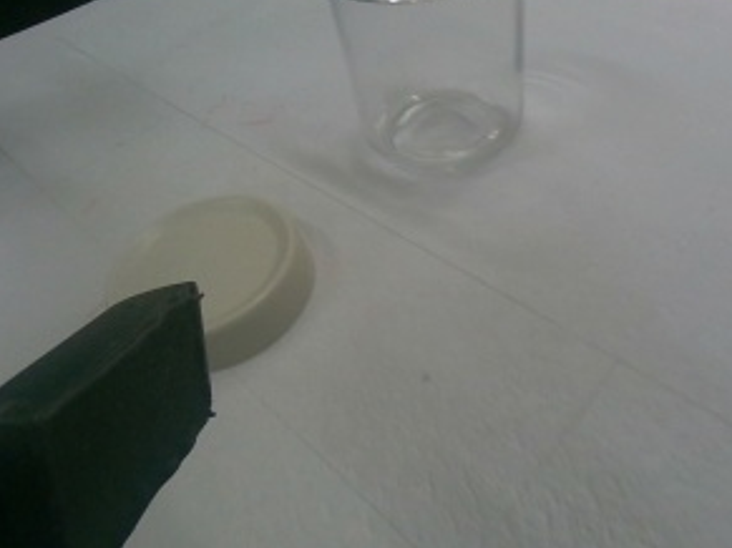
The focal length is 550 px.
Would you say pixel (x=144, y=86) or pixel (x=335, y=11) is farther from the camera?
pixel (x=144, y=86)

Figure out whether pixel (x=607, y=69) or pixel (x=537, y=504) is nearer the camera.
pixel (x=537, y=504)

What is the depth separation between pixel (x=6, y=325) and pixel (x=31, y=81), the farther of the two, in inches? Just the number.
6.4

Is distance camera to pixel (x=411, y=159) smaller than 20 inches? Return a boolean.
true

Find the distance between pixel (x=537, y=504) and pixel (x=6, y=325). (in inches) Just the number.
9.4

